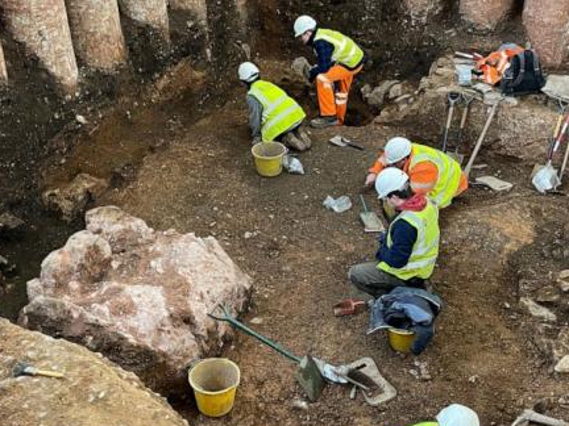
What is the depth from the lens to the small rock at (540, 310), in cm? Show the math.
Opposite edges: (519, 299), (555, 321)
Physical size across the line of sight ~ 37.1 cm
Size in pixels = sqrt((555 - 519)**2 + (321 - 299)**2) = 42 px
Focal length ~ 780 px
Distance = focal length * physical size / size in pixels = 780 * 37.1 / 42 = 689.0 cm
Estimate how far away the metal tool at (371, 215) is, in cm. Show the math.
Opposite edges: (361, 194), (375, 233)
Physical size across the line of sight ~ 42.3 cm
Size in pixels = sqrt((375 - 361)**2 + (233 - 194)**2) = 41 px
Distance = focal length * physical size / size in pixels = 780 * 42.3 / 41 = 804.7 cm
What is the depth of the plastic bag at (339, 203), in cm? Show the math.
Opposite edges: (322, 204), (352, 204)
Physical size across the line of sight ~ 31.6 cm
Size in pixels = 352 - 322 = 30 px
Distance = focal length * physical size / size in pixels = 780 * 31.6 / 30 = 821.6 cm
